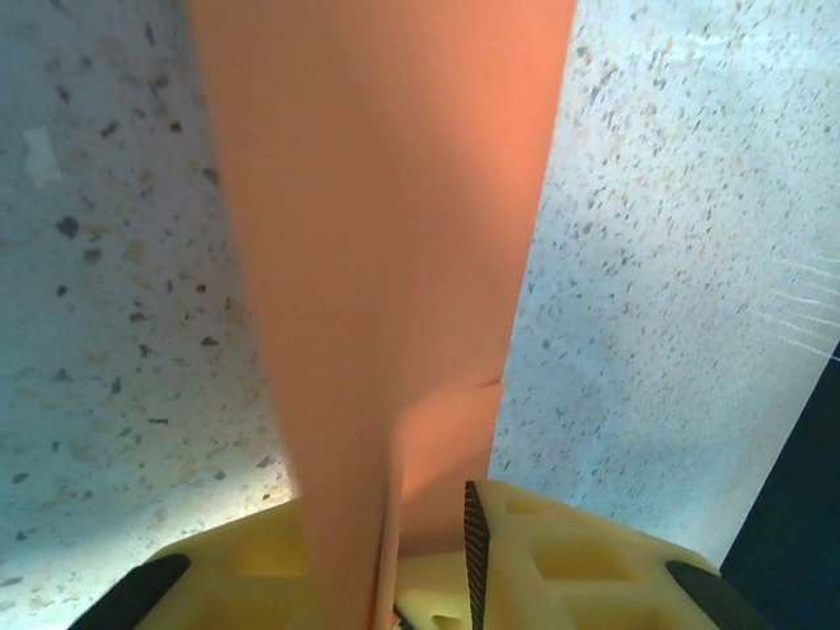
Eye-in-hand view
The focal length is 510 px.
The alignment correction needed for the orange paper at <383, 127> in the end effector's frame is 8 millimeters left and 62 millimeters up.
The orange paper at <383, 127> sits 67 millimeters from the gripper's fingertips.
